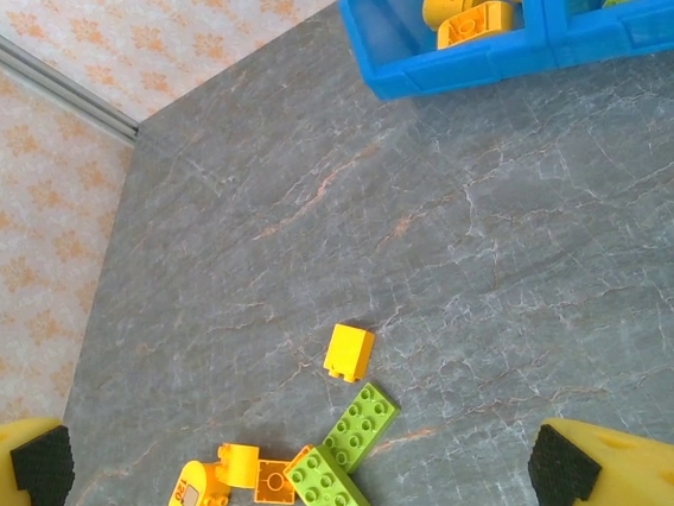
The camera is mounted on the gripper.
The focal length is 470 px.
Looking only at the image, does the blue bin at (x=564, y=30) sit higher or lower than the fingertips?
Higher
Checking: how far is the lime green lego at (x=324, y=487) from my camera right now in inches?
Around 13.0 in
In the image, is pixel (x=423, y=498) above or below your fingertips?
Below
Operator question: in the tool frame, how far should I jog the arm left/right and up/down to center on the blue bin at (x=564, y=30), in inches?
Right 6.8 in, up 3.1 in
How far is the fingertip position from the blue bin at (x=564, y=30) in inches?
Around 13.0 in
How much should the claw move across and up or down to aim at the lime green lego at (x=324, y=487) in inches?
Right 0.7 in, down 8.4 in
